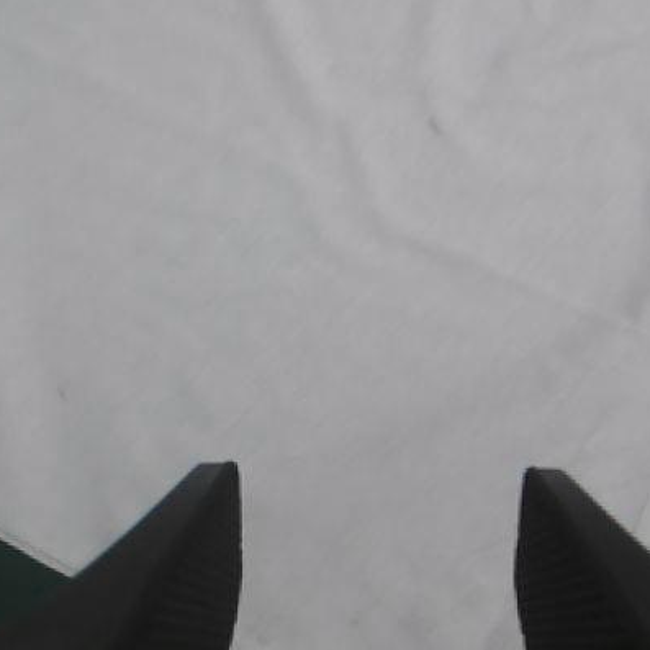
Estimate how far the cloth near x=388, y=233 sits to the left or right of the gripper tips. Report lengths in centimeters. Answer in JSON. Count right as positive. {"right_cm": 0.5}
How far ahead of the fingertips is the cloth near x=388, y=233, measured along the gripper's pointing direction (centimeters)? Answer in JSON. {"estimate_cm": 17.6}
